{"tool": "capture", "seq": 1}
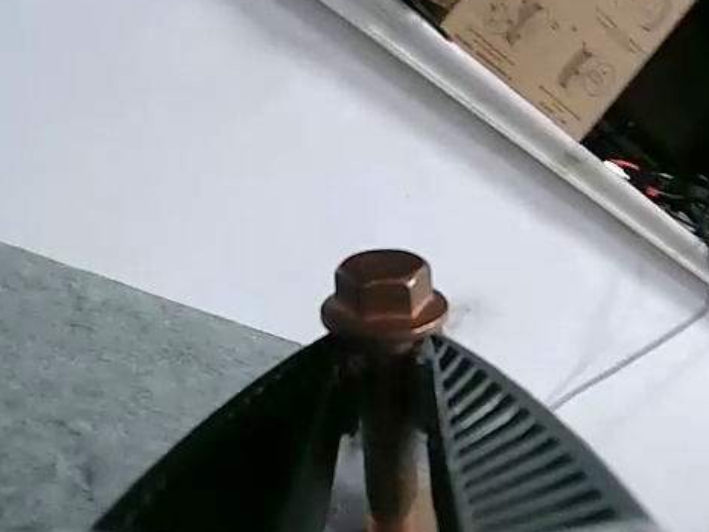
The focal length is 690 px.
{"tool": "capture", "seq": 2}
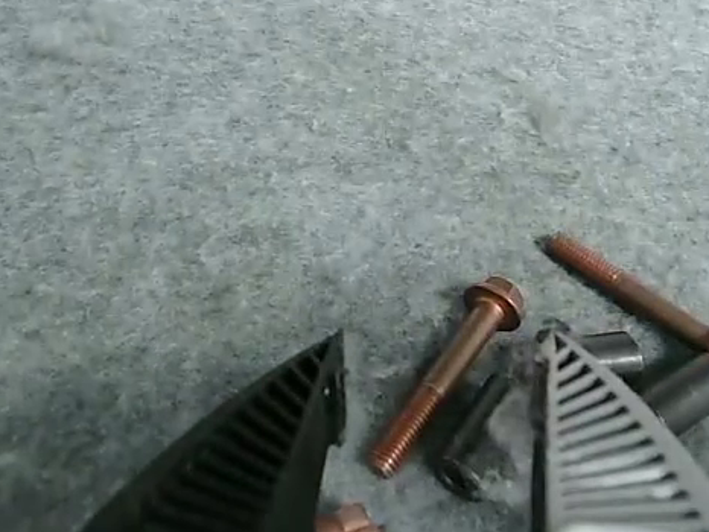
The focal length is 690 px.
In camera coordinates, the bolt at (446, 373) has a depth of 20 cm.
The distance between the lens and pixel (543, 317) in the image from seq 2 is 23 cm.
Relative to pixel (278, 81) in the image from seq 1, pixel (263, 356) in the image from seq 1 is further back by 10 cm.
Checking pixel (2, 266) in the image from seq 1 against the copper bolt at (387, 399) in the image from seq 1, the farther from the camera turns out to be pixel (2, 266) in the image from seq 1.
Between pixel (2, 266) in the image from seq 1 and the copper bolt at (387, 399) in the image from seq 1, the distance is 40 cm.
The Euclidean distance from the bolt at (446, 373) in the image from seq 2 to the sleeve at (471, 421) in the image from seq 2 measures 2 cm.
